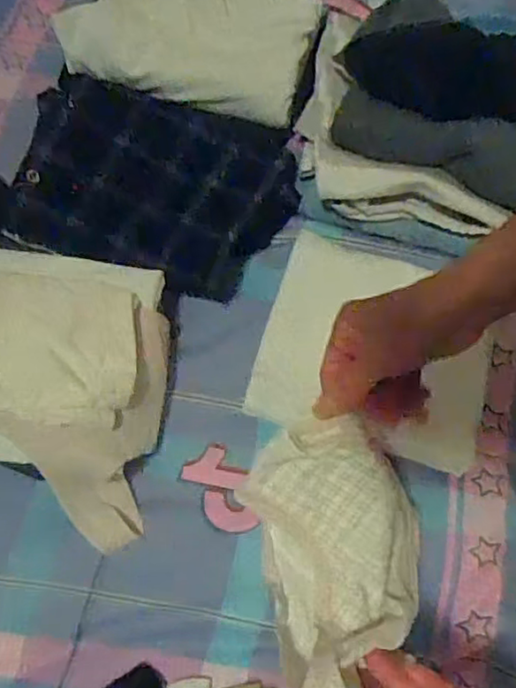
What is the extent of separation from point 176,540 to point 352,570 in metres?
0.21

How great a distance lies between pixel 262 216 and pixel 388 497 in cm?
34.7

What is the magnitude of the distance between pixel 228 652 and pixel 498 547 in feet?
0.88

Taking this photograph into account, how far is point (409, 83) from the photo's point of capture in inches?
23.61

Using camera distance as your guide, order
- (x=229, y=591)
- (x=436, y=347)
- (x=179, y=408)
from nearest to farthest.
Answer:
(x=436, y=347), (x=229, y=591), (x=179, y=408)

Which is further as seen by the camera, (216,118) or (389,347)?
(216,118)

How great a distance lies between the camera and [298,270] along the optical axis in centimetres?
66.6

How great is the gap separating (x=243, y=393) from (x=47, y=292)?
212mm

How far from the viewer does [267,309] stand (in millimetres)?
660

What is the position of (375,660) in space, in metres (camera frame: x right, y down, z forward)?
(0.074, 0.197, 0.382)

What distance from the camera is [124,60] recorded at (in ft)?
2.12

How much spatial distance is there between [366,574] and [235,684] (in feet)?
0.66

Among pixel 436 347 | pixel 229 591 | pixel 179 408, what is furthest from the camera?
pixel 179 408

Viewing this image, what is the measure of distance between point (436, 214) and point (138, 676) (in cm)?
51.6

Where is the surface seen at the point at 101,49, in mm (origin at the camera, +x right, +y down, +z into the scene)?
(-160, -299, 649)

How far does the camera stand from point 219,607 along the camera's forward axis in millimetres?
557

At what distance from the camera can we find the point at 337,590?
1.401 feet

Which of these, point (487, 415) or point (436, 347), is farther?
point (487, 415)

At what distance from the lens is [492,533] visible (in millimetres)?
583

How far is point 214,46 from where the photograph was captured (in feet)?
2.13

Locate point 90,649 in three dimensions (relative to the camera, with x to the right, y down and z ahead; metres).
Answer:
(-0.148, 0.270, 0.540)

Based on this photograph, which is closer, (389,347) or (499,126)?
(389,347)

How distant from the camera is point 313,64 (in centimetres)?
66.1
